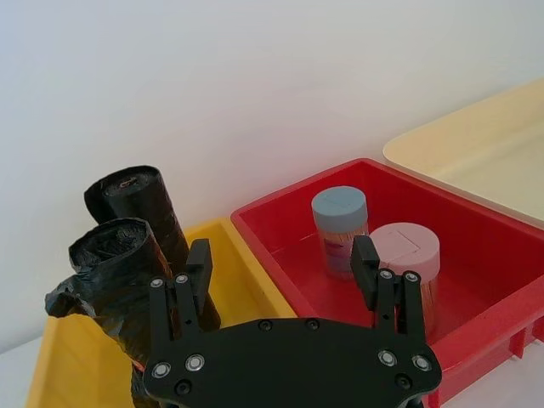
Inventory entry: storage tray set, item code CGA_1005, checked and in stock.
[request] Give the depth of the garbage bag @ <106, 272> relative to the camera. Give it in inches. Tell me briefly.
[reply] Close to 5.9 inches.
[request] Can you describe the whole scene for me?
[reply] Three open plastic trays, coloured yellow, red and cream, sit side by side in front of a plain white wall. The yellow one holds two black rolls that look like plastic bags, and the red one holds two small containers, one with a blue-grey lid and one with a pink lid. A black two-fingered gripper reaches in from the bottom of the view.
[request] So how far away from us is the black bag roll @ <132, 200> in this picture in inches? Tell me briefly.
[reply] About 8.6 inches from the camera.
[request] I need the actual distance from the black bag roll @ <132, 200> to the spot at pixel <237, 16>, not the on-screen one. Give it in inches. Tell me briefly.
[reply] ~8.5 inches
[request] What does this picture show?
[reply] It shows a black gripper in front of coloured plastic trays holding black rolls and small lidded containers.
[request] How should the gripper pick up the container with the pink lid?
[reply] Grip it gently around its sides.
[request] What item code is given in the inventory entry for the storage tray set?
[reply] The item code is CGA_1005.
